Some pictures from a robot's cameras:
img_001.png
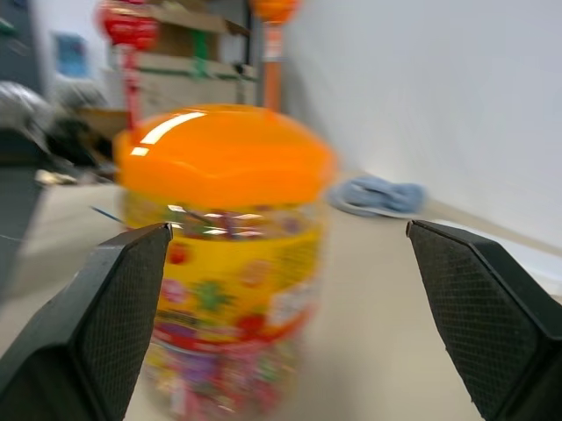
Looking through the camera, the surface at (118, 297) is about 7 centimetres away.
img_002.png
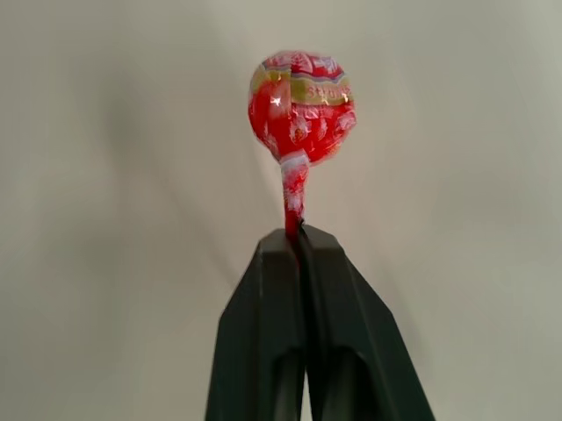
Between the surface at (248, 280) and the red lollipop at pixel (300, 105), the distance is 5 centimetres.
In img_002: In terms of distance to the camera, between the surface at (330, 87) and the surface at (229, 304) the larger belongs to the surface at (330, 87).
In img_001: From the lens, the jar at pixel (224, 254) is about 18 centimetres away.
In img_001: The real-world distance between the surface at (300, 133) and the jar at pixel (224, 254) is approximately 8 centimetres.
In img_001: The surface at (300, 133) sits 21 centimetres from the camera.
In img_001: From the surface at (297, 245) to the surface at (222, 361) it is 9 centimetres.
